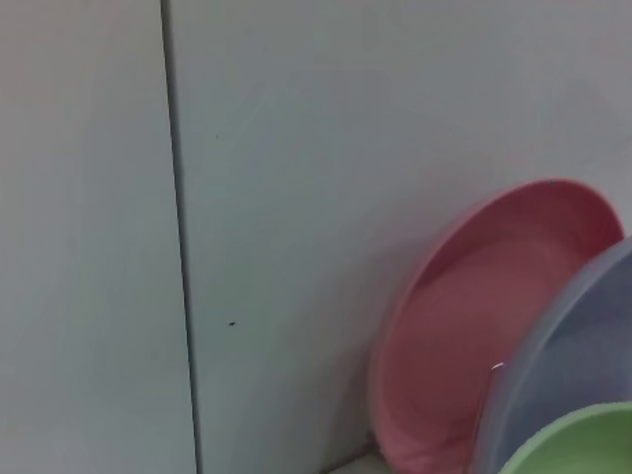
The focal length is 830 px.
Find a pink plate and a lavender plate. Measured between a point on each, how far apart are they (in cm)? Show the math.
Pink plate: pixel (481, 337), depth ~ 50.2 cm
Lavender plate: pixel (583, 342), depth ~ 43.1 cm
Offset in the image plane ~ 2.9 cm
Depth offset = 50.2 - 43.1 = 7.1 cm
Straight-line distance = sqrt(offset in the image plane**2 + depth offset**2) = sqrt(2.9**2 + 7.1**2) = 7.7 cm
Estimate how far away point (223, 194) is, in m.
0.40
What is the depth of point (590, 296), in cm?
41.3
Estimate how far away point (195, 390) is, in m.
0.45
